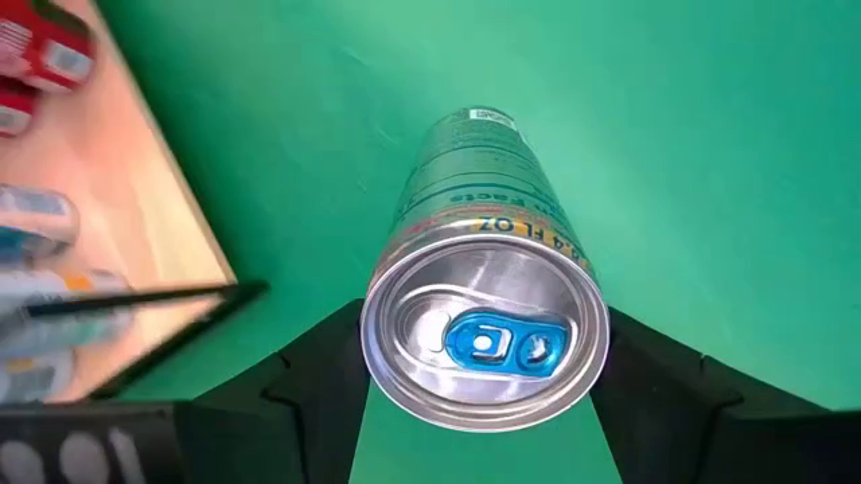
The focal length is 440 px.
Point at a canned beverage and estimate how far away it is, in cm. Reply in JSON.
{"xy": [36, 213], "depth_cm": 30.9}
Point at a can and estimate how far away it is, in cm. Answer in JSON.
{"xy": [43, 335], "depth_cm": 26.8}
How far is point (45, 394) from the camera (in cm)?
31.4
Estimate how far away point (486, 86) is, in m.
0.319
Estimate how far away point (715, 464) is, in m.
0.060
